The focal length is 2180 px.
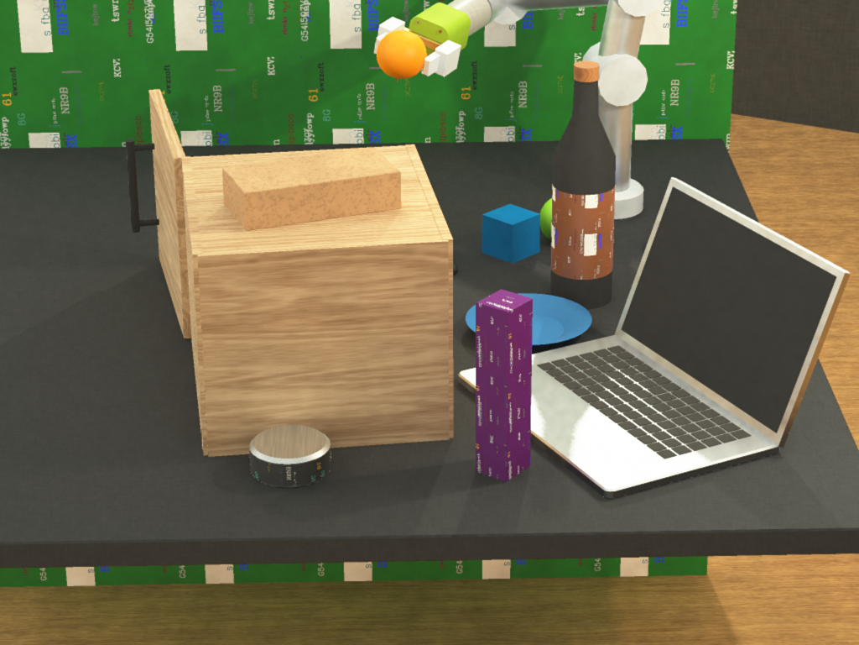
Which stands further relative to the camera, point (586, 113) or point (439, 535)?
point (586, 113)

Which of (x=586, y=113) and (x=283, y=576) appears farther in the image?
(x=283, y=576)

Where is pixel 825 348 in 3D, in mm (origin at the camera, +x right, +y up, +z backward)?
(790, -51, -4363)

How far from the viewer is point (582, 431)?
92.82 inches

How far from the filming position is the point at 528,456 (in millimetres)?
2302

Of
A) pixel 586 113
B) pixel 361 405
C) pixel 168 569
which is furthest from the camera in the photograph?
pixel 168 569

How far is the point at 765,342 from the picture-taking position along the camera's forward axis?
236.6cm

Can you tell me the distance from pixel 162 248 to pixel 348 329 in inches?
21.70

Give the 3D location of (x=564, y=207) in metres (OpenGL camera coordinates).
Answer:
(0.163, 0.138, -2.639)

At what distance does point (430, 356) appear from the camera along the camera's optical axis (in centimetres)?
232.4

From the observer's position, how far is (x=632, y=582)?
11.626 ft

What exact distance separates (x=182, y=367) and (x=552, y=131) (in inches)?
35.91

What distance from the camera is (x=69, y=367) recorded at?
254.1cm

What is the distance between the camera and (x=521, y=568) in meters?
3.550

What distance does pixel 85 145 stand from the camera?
127.47 inches

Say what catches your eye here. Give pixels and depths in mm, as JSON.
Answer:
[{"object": "bottle", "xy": [583, 200], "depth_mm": 2625}]

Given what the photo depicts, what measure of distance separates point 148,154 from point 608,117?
2.351 feet

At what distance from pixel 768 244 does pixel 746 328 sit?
9.5 cm
